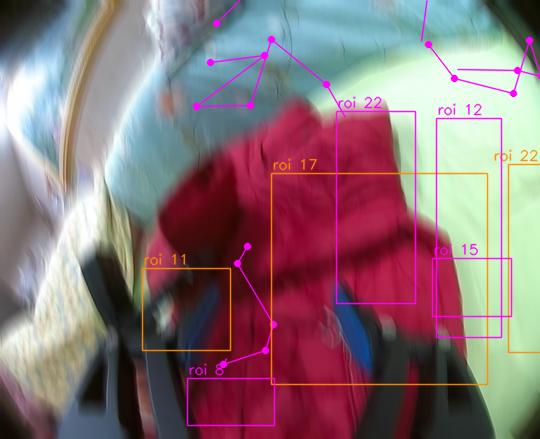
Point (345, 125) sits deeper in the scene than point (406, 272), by 9.8 cm.
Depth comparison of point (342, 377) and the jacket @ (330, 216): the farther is the jacket @ (330, 216).
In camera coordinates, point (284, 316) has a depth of 19.3 cm.
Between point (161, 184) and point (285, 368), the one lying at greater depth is point (161, 184).
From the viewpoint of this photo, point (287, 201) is 23.3 cm away.
